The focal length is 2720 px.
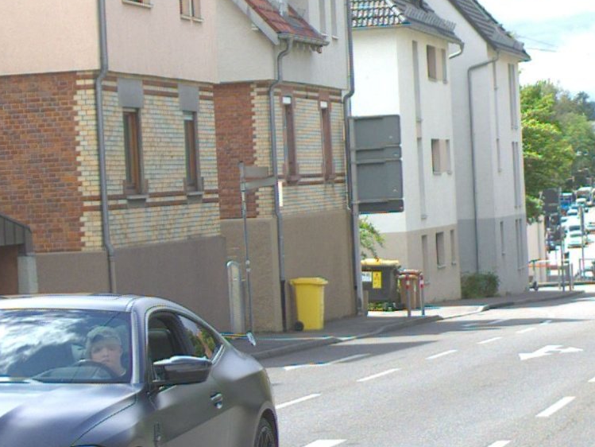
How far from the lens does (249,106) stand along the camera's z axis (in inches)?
2178

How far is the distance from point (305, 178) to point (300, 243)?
1.35 m

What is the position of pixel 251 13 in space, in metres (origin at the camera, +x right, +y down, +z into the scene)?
(-0.93, -4.22, 55.14)

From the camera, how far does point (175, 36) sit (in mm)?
45393

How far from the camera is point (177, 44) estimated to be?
45410 mm

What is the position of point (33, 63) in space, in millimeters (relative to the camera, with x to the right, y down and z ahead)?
(-4094, -2470, 42254)

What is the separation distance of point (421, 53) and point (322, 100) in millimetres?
18316

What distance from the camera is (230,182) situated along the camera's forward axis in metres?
49.4

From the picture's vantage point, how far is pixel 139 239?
141 ft

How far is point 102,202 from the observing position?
1658 inches

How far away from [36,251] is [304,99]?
1927cm

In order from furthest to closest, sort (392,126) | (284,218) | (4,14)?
(392,126), (284,218), (4,14)

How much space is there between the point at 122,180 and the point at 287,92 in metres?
13.6

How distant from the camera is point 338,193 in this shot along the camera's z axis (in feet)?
196

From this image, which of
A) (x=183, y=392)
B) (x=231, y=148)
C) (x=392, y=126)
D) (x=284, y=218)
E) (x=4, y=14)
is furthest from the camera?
(x=392, y=126)

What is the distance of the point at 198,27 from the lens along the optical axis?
46.9 m

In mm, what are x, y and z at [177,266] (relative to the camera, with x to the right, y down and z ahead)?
(-1973, 702, 44845)

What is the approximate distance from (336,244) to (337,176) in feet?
5.39

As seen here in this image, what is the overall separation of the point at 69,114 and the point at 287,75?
43.9 ft

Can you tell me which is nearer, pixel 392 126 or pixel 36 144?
pixel 36 144

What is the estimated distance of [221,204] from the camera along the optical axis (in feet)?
159

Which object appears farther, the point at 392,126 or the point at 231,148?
the point at 392,126

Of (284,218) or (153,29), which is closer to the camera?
(153,29)
